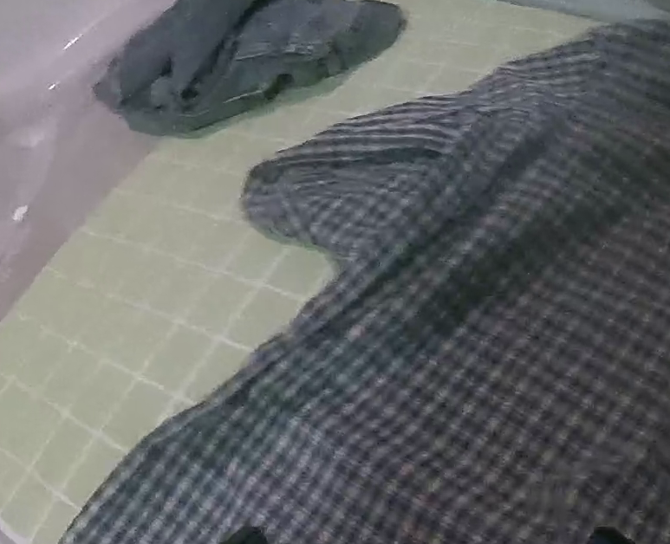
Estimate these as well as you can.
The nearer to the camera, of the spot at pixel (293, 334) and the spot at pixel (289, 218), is the spot at pixel (293, 334).
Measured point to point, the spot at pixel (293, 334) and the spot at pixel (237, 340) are 8 cm apart.
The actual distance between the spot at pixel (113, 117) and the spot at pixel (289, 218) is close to 33 cm.
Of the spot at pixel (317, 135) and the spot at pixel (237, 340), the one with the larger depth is the spot at pixel (317, 135).
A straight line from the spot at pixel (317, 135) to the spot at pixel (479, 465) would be 28 cm long.
